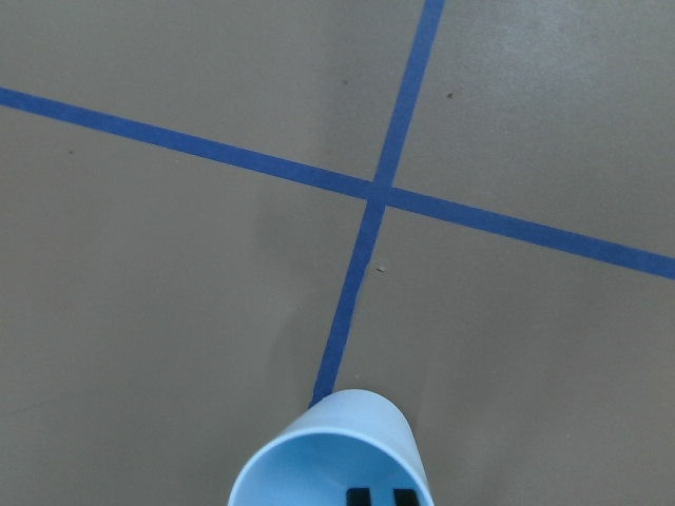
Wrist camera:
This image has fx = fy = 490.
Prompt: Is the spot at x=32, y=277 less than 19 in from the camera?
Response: Yes

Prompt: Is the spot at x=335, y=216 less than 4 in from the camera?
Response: No

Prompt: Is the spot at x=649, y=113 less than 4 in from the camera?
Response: No

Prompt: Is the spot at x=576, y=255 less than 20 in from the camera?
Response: Yes

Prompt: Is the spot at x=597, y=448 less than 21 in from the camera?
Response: Yes

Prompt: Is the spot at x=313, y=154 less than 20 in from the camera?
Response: Yes

